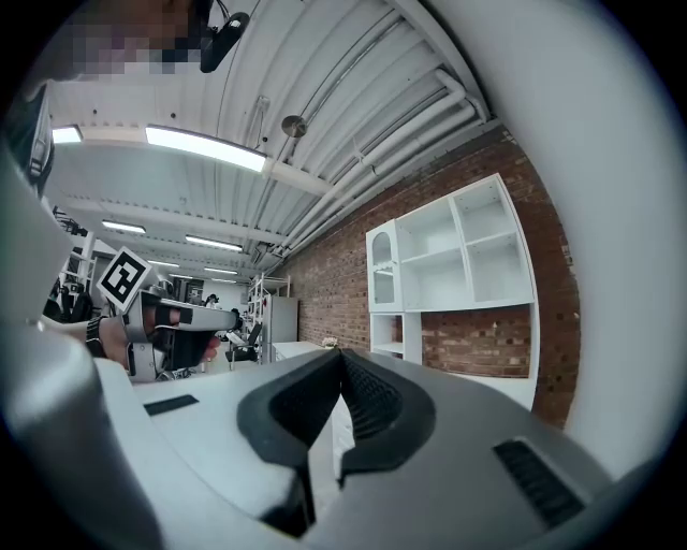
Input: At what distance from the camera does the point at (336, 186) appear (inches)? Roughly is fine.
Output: 61
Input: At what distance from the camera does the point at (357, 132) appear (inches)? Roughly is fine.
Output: 50
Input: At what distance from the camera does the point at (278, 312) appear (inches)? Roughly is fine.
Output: 103
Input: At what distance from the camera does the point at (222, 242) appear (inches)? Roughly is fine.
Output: 109
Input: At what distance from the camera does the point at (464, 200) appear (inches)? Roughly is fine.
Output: 30
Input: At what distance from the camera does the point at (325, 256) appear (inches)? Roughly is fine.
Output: 94
